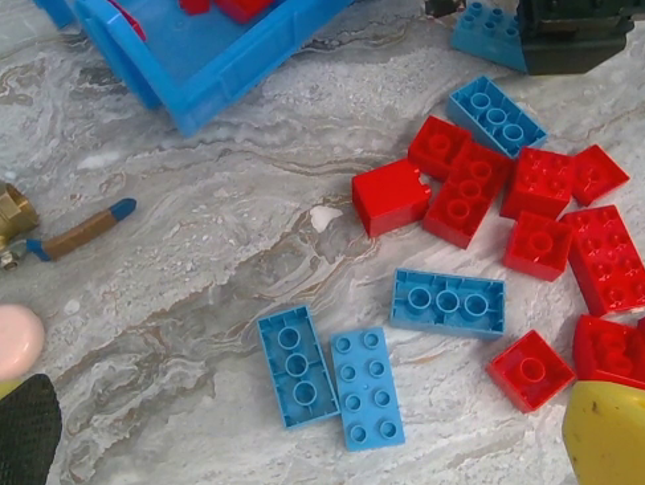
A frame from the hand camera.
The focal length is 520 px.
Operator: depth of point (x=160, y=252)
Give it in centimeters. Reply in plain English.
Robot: Close to 35.4 cm.
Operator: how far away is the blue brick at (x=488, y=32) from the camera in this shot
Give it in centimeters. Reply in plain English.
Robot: About 37.7 cm.
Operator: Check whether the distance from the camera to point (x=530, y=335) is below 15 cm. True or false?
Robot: false
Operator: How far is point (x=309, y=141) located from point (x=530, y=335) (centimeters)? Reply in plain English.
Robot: Estimated: 19.7 cm.
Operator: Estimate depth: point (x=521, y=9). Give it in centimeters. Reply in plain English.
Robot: About 30.5 cm from the camera.
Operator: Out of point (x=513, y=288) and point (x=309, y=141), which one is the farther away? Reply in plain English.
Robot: The farther one is point (x=309, y=141).
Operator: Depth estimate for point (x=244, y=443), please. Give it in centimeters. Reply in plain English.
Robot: I'd estimate 30.5 cm.
